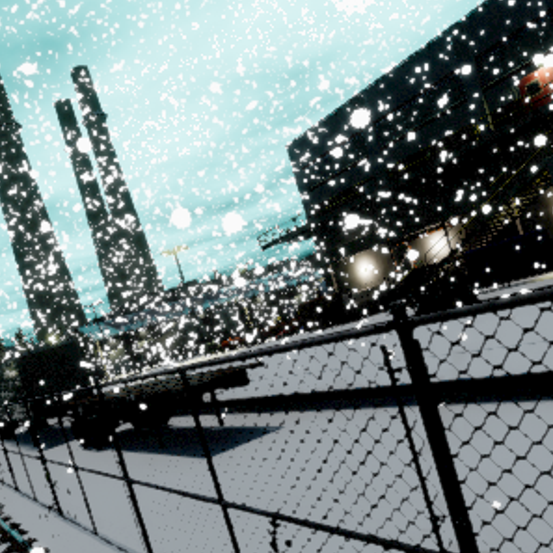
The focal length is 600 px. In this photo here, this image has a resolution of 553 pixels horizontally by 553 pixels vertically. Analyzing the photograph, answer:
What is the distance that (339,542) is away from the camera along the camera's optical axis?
5.60m

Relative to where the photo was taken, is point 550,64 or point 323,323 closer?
point 550,64

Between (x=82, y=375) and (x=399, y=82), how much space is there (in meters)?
30.0

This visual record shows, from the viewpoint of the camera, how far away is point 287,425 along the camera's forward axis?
1380cm

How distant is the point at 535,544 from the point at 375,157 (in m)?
42.2

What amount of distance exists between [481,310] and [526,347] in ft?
37.9

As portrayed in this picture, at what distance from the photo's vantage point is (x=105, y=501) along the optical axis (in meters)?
9.55

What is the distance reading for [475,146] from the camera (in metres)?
36.4

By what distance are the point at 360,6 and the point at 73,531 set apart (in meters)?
8.08

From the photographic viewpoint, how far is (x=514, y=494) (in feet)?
21.8

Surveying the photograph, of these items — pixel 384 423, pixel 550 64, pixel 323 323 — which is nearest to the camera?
pixel 550 64

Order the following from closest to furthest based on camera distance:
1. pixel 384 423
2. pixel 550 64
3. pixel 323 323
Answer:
pixel 550 64 → pixel 384 423 → pixel 323 323

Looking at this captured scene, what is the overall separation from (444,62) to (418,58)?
1.95 metres

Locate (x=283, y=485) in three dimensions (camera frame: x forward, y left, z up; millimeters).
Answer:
(9051, -95, -3277)

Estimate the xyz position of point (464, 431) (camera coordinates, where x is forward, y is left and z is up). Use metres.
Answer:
(9.61, -2.83, -2.46)

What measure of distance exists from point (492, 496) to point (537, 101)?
3031 cm

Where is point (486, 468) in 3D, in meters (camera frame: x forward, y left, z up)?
(7.67, -2.54, -2.43)

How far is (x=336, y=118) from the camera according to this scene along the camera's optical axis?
4821cm

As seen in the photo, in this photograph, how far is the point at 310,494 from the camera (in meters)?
8.24

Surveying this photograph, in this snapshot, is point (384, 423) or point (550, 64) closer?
point (550, 64)

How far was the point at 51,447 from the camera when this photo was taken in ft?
73.1

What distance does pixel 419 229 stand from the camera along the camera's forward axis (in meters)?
42.4
